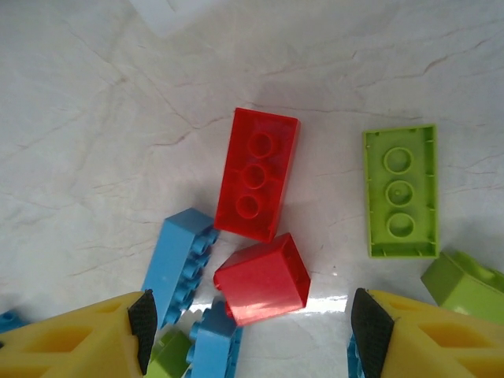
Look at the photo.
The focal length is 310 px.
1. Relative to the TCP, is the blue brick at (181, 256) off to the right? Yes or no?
No.
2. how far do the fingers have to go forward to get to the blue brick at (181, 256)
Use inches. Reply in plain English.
The axial distance from the jaws to the blue brick at (181, 256) is 2.5 in.
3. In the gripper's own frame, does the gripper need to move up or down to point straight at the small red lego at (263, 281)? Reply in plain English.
In the tool frame, the vertical direction toward the small red lego at (263, 281) is down.
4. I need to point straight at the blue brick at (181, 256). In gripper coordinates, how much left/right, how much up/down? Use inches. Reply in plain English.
The in-plane displacement from the gripper axis to the blue brick at (181, 256) amounts to 1.5 in left and 1.2 in down.
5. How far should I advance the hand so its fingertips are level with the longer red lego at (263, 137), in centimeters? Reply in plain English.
For the fingertips to be even with the longer red lego at (263, 137), the arm must advance 8.3 cm.
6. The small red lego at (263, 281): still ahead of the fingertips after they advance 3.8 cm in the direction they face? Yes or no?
Yes.
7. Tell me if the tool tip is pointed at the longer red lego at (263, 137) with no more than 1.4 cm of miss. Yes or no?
No.
